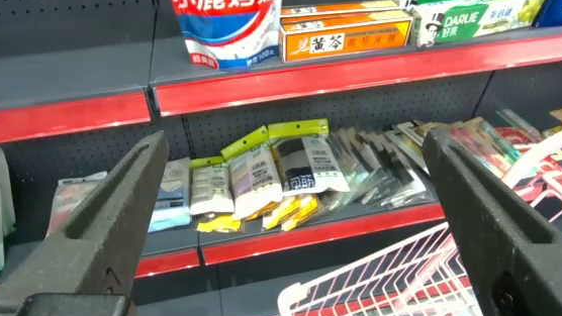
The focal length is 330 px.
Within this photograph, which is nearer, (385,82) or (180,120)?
(385,82)

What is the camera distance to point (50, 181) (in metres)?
0.839

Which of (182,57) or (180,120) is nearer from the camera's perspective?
(182,57)

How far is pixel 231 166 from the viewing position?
837mm

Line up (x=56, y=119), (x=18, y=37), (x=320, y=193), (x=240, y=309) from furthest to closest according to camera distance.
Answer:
(x=240, y=309)
(x=320, y=193)
(x=18, y=37)
(x=56, y=119)

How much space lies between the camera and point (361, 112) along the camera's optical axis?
3.042 feet

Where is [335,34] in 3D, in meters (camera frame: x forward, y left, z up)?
(0.451, -0.072, 0.166)

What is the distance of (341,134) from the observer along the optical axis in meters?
0.909

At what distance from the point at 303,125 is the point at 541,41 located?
18.67 inches

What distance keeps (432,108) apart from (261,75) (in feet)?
2.290

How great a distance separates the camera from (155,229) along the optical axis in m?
0.733

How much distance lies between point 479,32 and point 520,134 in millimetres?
668

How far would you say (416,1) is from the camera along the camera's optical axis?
0.515m

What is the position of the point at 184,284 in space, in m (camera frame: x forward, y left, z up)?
(1.028, 0.300, -0.390)

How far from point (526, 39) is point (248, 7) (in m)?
0.446

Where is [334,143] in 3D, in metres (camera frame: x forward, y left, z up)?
(0.877, -0.135, 0.037)

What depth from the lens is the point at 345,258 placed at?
1137 millimetres

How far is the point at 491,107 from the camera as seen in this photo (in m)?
1.027

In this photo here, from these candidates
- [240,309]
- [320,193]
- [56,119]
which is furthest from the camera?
[240,309]

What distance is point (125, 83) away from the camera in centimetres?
43.0

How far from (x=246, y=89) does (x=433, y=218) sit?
2.006 ft

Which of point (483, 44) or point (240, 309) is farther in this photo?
point (240, 309)

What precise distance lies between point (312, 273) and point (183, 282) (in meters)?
0.413
